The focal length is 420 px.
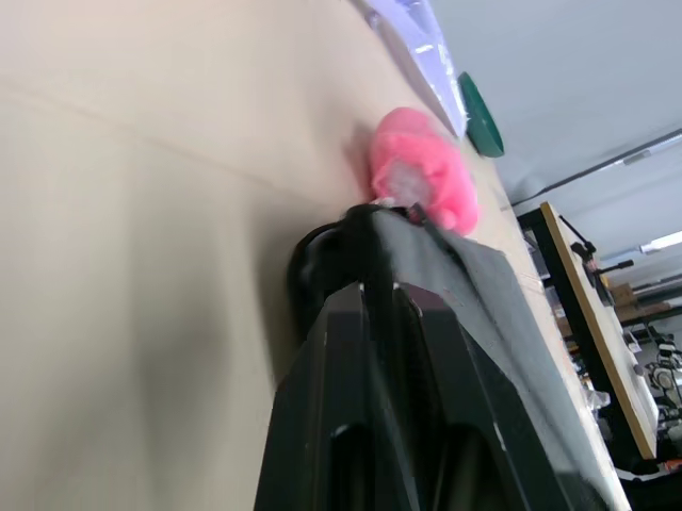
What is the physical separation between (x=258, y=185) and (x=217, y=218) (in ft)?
0.101

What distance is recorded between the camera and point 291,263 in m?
0.143

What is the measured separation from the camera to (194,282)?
0.394 ft

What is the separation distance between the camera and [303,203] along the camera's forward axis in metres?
0.186

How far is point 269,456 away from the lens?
61mm

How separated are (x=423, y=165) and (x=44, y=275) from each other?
0.656ft

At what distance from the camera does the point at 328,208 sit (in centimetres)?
20.4

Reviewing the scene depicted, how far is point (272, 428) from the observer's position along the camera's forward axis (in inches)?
2.52

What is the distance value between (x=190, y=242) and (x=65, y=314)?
4.2 centimetres

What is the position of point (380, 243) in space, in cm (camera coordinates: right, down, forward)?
(1.2, -0.4, 13.1)

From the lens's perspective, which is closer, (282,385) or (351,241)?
(282,385)

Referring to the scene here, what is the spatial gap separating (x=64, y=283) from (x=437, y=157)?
20.4 cm

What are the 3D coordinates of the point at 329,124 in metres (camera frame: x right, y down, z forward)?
(-0.008, -0.076, 0.243)

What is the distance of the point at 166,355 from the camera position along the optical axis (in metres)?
0.104

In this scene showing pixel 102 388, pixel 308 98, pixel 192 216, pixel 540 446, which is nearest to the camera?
pixel 540 446

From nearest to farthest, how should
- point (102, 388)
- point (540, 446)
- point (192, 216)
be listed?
point (540, 446), point (102, 388), point (192, 216)

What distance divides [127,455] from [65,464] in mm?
12

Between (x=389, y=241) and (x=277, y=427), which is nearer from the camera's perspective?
(x=277, y=427)

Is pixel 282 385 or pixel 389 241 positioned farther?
pixel 389 241

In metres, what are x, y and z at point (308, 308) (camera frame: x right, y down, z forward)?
(-0.011, 0.016, 0.129)

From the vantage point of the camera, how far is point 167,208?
4.88 inches

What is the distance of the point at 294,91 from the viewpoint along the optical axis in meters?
0.226

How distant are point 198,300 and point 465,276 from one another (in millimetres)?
131
